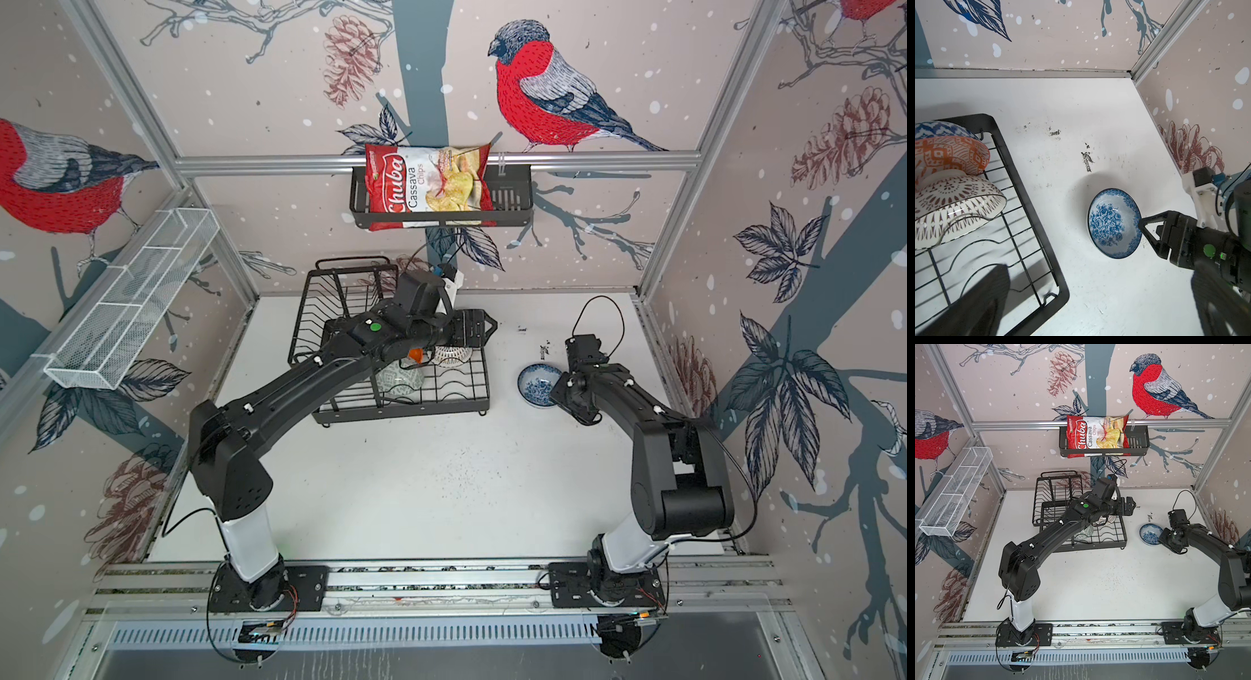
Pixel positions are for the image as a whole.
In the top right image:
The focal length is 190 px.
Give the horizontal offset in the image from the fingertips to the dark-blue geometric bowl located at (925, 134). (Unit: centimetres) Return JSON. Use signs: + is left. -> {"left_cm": 19}
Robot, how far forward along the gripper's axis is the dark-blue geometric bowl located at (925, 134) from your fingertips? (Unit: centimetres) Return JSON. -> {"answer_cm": 14}
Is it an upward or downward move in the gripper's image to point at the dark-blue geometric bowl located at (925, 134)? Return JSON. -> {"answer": "up"}
